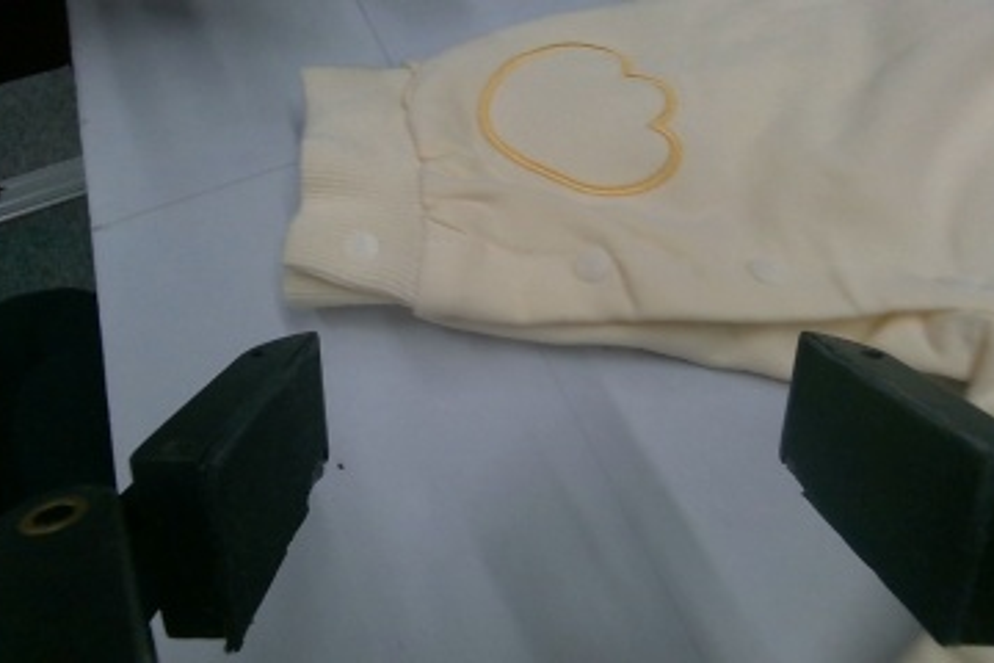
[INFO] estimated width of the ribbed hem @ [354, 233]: 2.9 cm.
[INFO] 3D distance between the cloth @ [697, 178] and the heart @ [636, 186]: 1.8 cm.
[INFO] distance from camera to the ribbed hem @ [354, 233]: 14.9 cm.
